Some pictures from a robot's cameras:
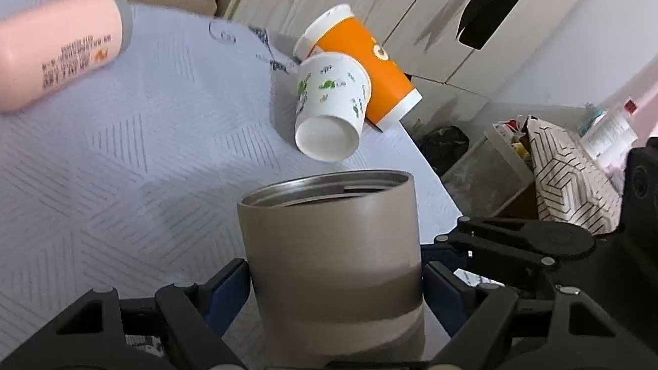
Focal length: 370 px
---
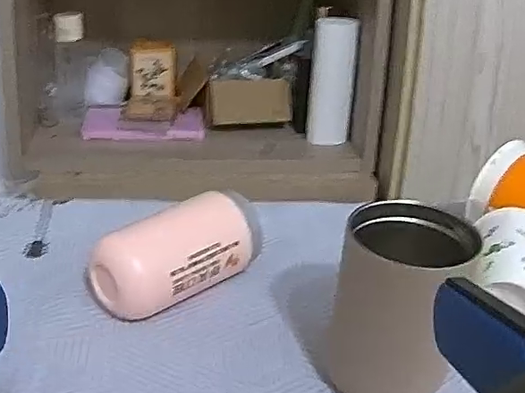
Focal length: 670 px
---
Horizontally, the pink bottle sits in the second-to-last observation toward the left.
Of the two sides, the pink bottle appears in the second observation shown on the left.
